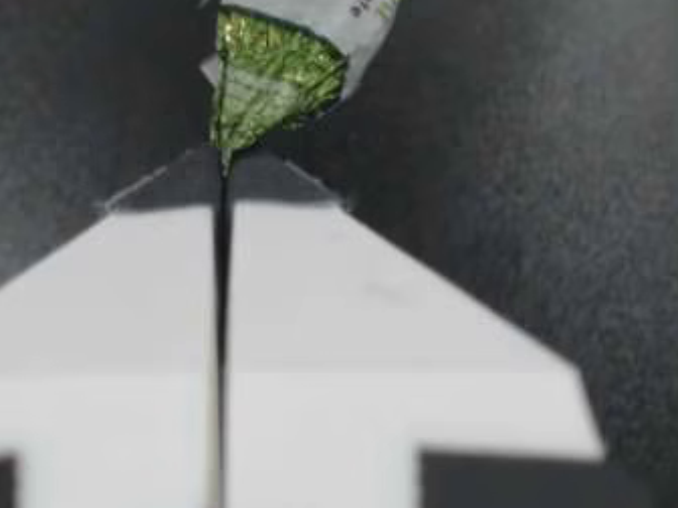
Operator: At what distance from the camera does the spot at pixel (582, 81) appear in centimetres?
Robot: approx. 38.9 centimetres
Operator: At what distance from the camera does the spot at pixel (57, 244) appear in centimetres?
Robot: approx. 37.1 centimetres
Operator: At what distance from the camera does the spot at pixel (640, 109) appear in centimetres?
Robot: approx. 38.7 centimetres
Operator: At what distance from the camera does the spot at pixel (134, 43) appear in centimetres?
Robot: approx. 39.2 centimetres
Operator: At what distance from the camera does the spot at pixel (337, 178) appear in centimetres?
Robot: approx. 37.9 centimetres
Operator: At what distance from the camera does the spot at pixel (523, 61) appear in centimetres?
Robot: approx. 39.1 centimetres
